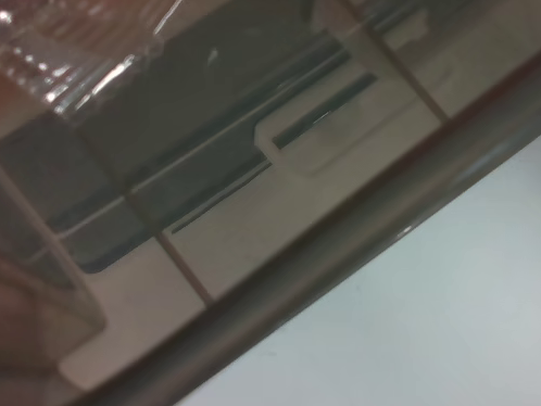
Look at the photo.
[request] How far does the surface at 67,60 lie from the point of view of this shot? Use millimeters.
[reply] 96 millimeters from the camera.
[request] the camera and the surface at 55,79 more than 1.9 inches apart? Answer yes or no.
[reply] Yes.
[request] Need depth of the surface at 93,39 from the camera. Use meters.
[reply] Looks like 0.097 meters.
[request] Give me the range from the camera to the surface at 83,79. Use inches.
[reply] Around 3.8 inches.
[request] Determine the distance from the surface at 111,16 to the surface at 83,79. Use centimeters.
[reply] Approximately 1.0 centimeters.
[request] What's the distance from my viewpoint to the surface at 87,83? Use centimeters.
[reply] 9.7 centimeters, roughly.
